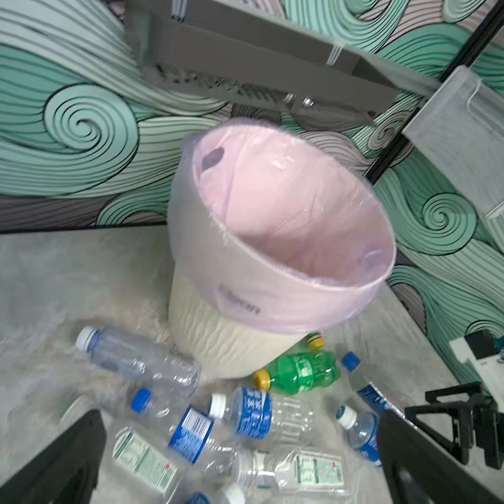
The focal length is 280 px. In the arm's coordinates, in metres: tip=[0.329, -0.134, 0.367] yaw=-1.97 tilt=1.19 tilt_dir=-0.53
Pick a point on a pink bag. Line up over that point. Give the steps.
Pink bag: at (279, 297)
Spot straight below the gripper: (152, 490)
Error right in the image ~ 0.077 m
Error up in the image ~ 0.130 m
Image right, in the arm's axes = (cos(yaw), sin(yaw)) = (cos(-1.97), sin(-1.97)) = (-0.389, -0.921)
Image up, in the arm's axes = (-sin(yaw), cos(yaw)) = (0.921, -0.389)
Move = error right * image right + error up * image up = 0.077 * (-0.389, -0.921) + 0.130 * (0.921, -0.389) = (0.090, -0.121) m
Target = tip + move = (0.329, -0.134) + (0.090, -0.121) = (0.419, -0.255) m
Distance to move = sqrt(0.090**2 + (-0.121)**2) = 0.151 m
Already lined up (within 0.02 m)? 0.151 >= 0.02, so no
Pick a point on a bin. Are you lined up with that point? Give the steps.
Bin: at (213, 345)
Spot straight below the gripper: (152, 490)
Error right in the image ~ 0.051 m
Error up in the image ~ 0.149 m
Image right, in the arm's axes = (cos(yaw), sin(yaw)) = (cos(-1.97), sin(-1.97)) = (-0.389, -0.921)
Image up, in the arm's axes = (-sin(yaw), cos(yaw)) = (0.921, -0.389)
Move = error right * image right + error up * image up = 0.051 * (-0.389, -0.921) + 0.149 * (0.921, -0.389) = (0.117, -0.105) m
Target = tip + move = (0.329, -0.134) + (0.117, -0.105) = (0.446, -0.239) m
Distance to move = sqrt(0.117**2 + (-0.105)**2) = 0.157 m
Lined up (within 0.02 m)? 0.157 >= 0.02, so no
